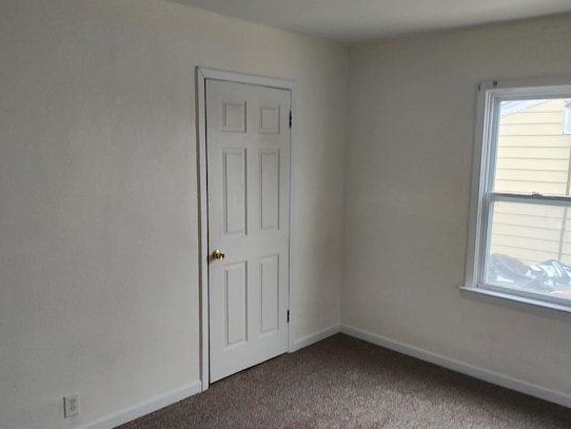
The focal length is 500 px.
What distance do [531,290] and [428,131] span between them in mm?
1260

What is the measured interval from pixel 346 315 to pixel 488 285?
1.25m

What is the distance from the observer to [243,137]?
324 cm

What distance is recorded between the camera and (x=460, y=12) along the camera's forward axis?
2.88 m

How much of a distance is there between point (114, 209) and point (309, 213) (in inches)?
62.5

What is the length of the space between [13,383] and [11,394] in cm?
6

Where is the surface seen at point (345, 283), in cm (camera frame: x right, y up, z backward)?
(50, -57, -416)

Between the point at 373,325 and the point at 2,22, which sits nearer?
the point at 2,22

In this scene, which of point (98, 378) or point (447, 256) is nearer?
point (98, 378)

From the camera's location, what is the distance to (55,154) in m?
2.41

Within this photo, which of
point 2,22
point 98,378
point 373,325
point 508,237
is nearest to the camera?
point 2,22

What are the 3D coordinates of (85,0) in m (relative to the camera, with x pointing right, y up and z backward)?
(-0.99, 1.06, -2.46)

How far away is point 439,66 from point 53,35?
2.42m

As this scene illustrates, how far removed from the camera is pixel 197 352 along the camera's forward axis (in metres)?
3.14

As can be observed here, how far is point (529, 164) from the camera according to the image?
10.3ft

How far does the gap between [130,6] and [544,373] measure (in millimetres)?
3253

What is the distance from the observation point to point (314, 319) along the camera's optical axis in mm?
3987

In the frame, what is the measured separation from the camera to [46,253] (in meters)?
2.43

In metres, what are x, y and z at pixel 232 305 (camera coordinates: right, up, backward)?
(-0.36, -0.61, -3.33)

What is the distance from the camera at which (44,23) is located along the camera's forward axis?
233 centimetres

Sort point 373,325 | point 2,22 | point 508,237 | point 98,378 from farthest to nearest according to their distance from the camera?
point 373,325 > point 508,237 > point 98,378 > point 2,22

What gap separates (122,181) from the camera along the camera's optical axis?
2.68 m

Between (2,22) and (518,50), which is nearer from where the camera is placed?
(2,22)
